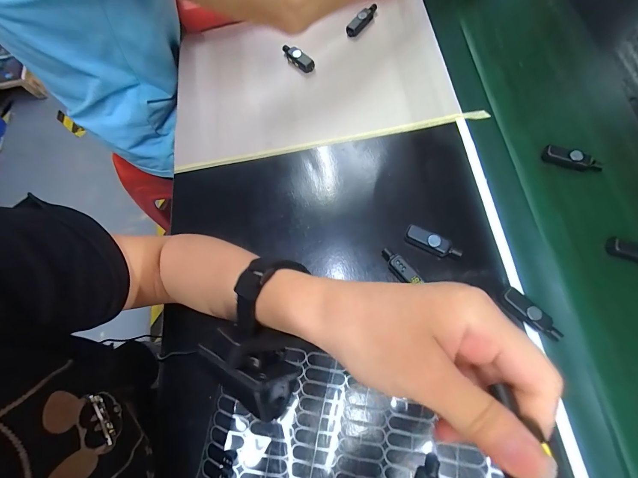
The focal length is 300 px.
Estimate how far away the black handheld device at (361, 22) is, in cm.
42.4
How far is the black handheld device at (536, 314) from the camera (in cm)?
27.7
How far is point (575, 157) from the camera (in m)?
0.325
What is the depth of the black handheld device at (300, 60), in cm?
41.9
